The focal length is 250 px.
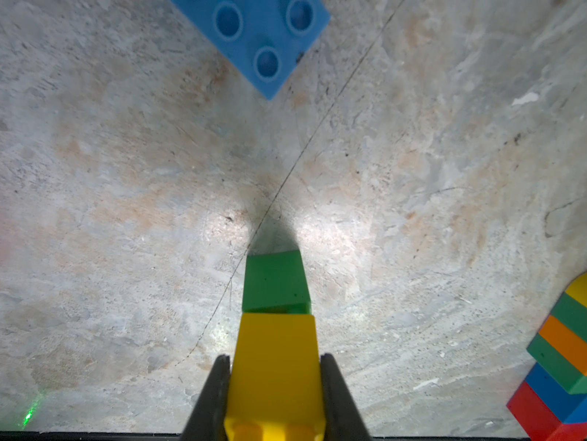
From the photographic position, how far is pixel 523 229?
0.154 meters

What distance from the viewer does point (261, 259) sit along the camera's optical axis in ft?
0.453

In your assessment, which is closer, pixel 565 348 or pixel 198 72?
pixel 198 72

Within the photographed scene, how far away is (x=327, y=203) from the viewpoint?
0.133 meters

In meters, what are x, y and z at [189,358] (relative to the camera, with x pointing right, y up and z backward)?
(-0.077, -0.095, -0.175)

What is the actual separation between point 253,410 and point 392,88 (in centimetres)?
12.7

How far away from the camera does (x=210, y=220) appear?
5.11 inches

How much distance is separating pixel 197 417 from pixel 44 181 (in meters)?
0.126

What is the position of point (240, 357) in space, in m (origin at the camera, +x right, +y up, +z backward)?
(-0.019, -0.046, -0.087)

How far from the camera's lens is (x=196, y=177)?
4.68 inches

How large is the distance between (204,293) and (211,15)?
0.130m

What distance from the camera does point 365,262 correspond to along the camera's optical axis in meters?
0.153

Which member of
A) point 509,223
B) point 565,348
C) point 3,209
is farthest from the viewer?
point 565,348

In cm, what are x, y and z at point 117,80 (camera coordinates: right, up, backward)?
(-7.3, 5.4, -9.8)

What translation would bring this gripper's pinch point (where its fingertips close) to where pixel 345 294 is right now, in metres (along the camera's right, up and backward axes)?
(0.040, 0.007, -0.069)

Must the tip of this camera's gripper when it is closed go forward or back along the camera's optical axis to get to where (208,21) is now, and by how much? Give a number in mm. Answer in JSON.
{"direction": "back", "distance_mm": 17}

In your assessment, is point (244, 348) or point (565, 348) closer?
point (244, 348)

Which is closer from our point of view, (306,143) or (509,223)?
(306,143)

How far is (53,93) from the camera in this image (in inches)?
3.81

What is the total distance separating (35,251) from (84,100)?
0.287 feet

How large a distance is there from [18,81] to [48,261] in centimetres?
8.7

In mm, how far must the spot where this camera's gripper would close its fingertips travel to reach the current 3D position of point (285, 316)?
17

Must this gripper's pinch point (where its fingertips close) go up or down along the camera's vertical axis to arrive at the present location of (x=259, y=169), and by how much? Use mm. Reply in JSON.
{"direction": "up", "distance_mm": 75}

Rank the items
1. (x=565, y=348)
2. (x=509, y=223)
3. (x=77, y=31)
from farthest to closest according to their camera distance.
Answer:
(x=565, y=348) > (x=509, y=223) > (x=77, y=31)

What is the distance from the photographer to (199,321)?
16.0 centimetres

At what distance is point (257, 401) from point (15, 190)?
146mm

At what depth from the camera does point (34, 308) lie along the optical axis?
0.142m
